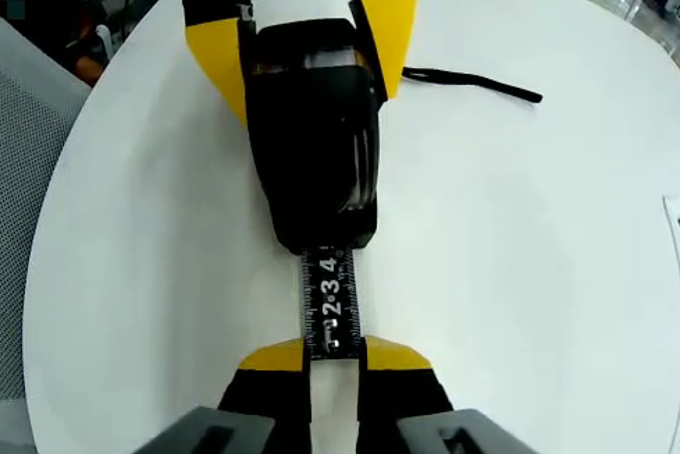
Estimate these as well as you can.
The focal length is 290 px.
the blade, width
2.3cm.
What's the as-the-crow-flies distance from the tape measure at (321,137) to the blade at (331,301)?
7.1cm.
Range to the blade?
12.2cm.
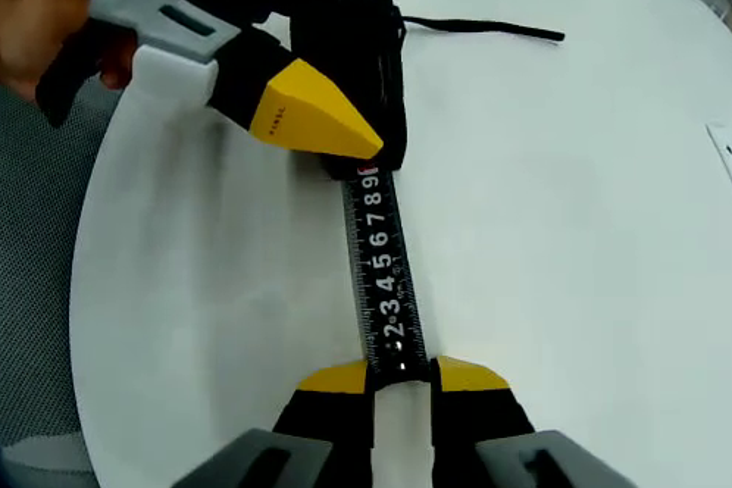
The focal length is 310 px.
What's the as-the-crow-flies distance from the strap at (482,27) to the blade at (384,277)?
20.2cm.
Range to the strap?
20.4cm.
